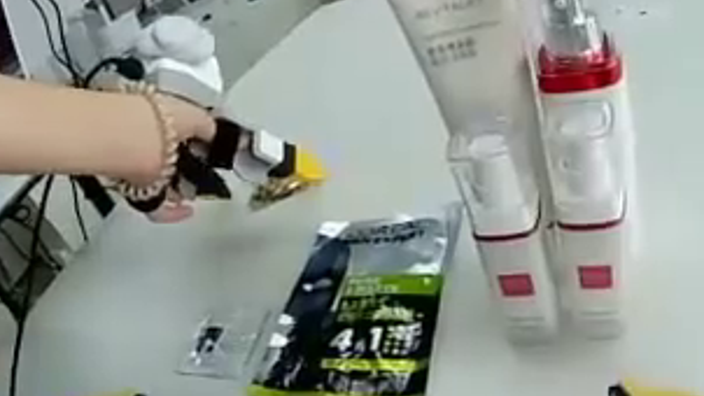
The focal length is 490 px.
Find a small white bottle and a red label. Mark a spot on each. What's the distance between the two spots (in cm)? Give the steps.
Small white bottle: at (488, 159), depth ≈ 17.8 cm
Red label: at (593, 276), depth ≈ 19.0 cm
Difference across the image ≈ 6.9 cm
Depth difference = 19.0 - 17.8 = 1.2 cm
Straight-line distance = sqrt(difference across the image^2 + depth difference^2) = sqrt(6.9^2 + 1.2^2) = 7.0 cm
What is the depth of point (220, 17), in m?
2.814
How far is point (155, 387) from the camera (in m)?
0.311
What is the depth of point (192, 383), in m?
0.303
